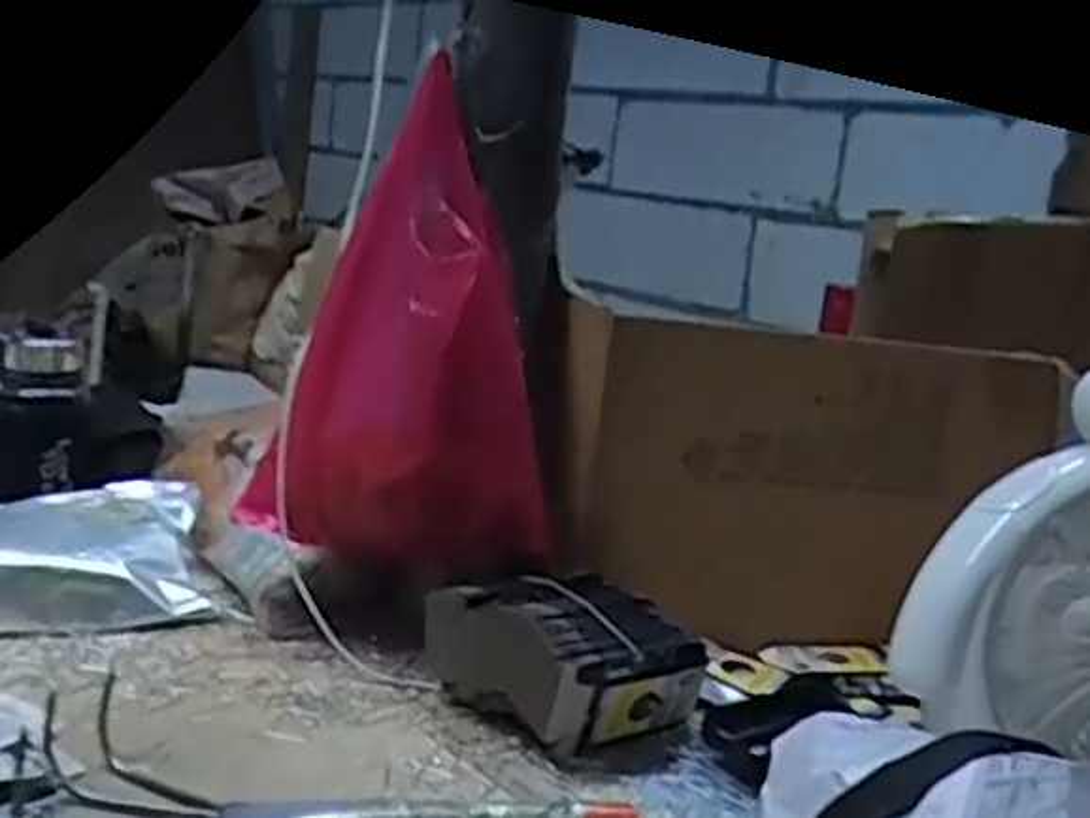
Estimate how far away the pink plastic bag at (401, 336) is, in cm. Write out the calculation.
Edge pixels: (438, 49), (521, 556)
True size ≈ 34.8 cm
Size in the image = √((521 − 438)² + (556 − 49)²) = 514 px
Focal length ≈ 1170 px
Depth = focal length × true size ÷ size in the image = 1170 × 34.8 ÷ 514 = 79.2 cm
